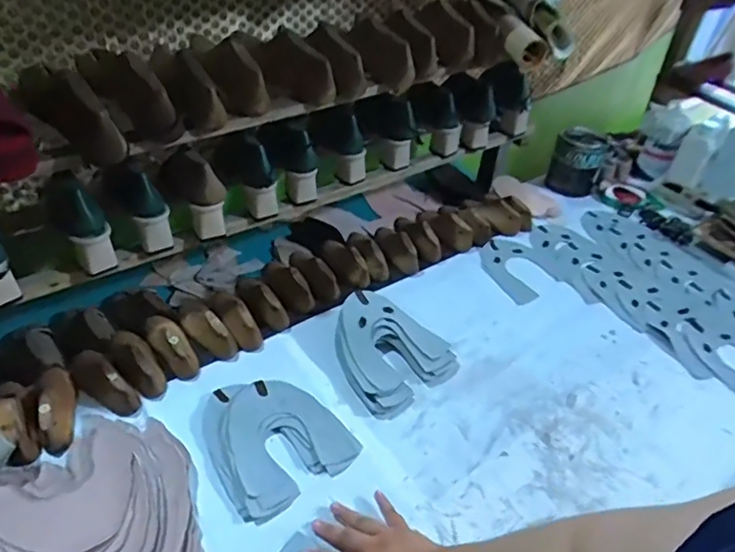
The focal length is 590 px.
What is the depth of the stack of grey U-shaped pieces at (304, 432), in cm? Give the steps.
Opposite edges: (226, 446), (362, 447)
Actual size ≈ 18.8 cm
Size in the image = √((362 - 226)² + (447 - 446)²) = 136 px
Depth = focal length × actual size / size in the image = 590 × 18.8 / 136 = 81.6 cm
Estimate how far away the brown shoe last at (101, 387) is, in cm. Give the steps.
Opposite edges: (75, 355), (131, 414)
Actual size ≈ 11.6 cm
Size in the image = √((131 - 75)² + (414 - 355)²) = 81 px
Depth = focal length × actual size / size in the image = 590 × 11.6 / 81 = 84.5 cm
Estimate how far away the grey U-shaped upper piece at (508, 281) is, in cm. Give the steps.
Opposite edges: (488, 243), (538, 296)
Actual size ≈ 14.4 cm
Size in the image = √((538 - 488)² + (296 - 243)²) = 73 px
Depth = focal length × actual size / size in the image = 590 × 14.4 / 73 = 116.4 cm
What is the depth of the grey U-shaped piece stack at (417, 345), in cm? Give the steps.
Opposite edges: (344, 302), (413, 400)
Actual size ≈ 18.8 cm
Size in the image = √((413 - 344)² + (400 - 302)²) = 120 px
Depth = focal length × actual size / size in the image = 590 × 18.8 / 120 = 92.4 cm
